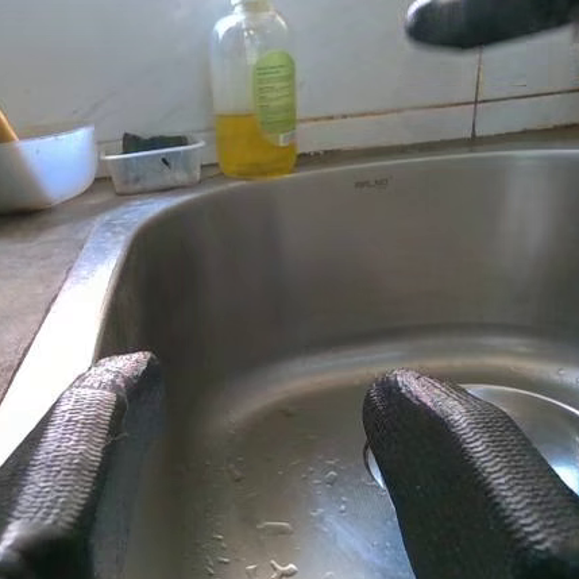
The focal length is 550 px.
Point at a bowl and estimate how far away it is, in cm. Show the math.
Location: (30, 174)
Edge pixels: (9, 142), (19, 210)
Size in the image = √((19 − 9)² + (210 − 142)²) = 69 px
Physical size ≈ 5.2 cm
Distance from the camera = focal length × physical size ÷ size in the image = 550 × 5.2 ÷ 69 = 41.4 cm
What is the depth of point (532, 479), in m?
0.065
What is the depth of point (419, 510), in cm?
8.3
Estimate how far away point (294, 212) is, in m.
0.487
